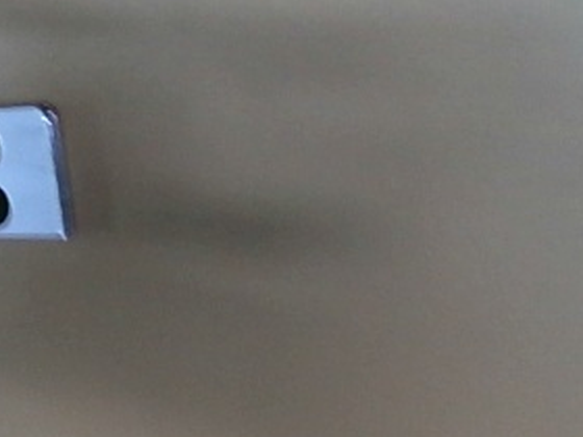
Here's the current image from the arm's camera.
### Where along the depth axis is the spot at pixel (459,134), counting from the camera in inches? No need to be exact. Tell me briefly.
Depth: 17 inches.

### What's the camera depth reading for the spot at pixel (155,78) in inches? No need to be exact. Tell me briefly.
Roughly 19 inches from the viewpoint.

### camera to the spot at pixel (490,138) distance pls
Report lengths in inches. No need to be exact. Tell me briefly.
Maybe 17 inches.

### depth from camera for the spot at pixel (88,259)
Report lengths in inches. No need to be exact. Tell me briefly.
Depth: 21 inches.

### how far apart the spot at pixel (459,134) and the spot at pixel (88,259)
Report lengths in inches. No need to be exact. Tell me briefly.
About 10 inches, straight-line.

